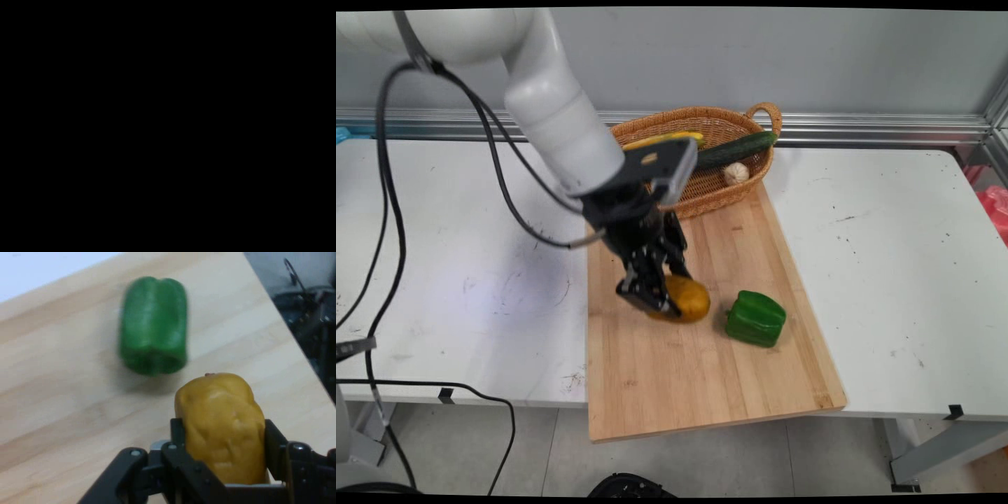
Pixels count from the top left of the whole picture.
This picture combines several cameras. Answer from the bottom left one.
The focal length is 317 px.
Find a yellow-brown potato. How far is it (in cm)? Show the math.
Pixel: (223, 427)
Edges: (185, 430), (264, 428)
Size in pixels = sqrt((264 - 185)^2 + (430 - 428)^2) = 79 px
True size ≈ 4.1 cm
Distance from the camera = focal length * true size / size in pixels = 317 * 4.1 / 79 = 16.5 cm
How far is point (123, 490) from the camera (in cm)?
11.2
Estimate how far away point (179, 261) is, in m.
0.358
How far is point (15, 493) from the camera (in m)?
0.302
